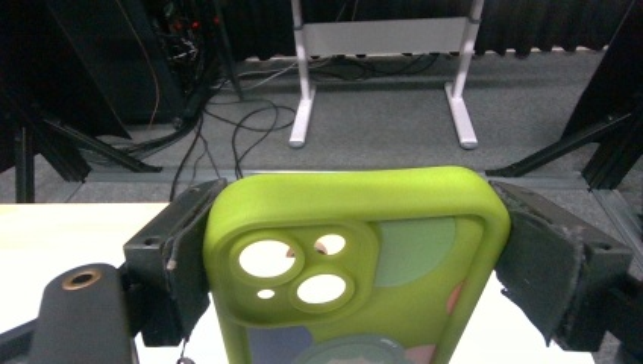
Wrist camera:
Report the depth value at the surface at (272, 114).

6 feet

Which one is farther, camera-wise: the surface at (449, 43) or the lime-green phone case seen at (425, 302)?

The surface at (449, 43)

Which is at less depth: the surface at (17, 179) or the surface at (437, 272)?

The surface at (437, 272)

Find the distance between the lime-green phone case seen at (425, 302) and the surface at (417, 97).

6 feet

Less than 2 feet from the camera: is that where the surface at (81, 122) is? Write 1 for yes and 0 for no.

0

